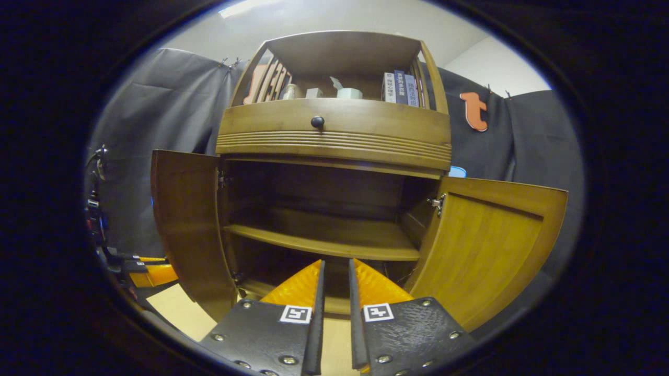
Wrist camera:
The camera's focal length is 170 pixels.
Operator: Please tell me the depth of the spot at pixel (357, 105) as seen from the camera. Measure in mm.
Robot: Its depth is about 259 mm.
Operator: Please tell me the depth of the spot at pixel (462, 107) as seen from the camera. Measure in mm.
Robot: Its depth is about 533 mm.
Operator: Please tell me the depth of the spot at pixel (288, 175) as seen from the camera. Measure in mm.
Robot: Its depth is about 635 mm.
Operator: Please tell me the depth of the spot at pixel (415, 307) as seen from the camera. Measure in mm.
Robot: Its depth is about 58 mm.
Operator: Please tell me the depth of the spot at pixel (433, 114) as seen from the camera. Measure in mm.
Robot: Its depth is about 244 mm.
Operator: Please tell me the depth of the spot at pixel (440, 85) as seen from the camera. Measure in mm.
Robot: Its depth is about 253 mm.
